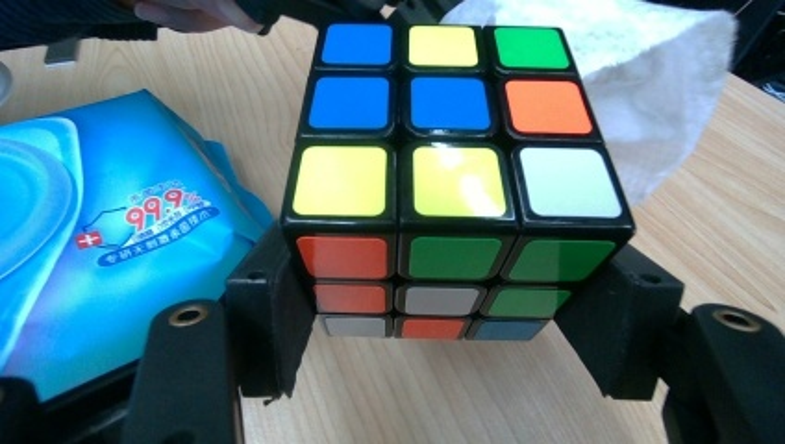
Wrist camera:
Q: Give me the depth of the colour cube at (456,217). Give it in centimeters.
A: 5.5
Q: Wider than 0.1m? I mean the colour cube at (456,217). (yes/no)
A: no
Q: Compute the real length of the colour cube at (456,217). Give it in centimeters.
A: 6.8
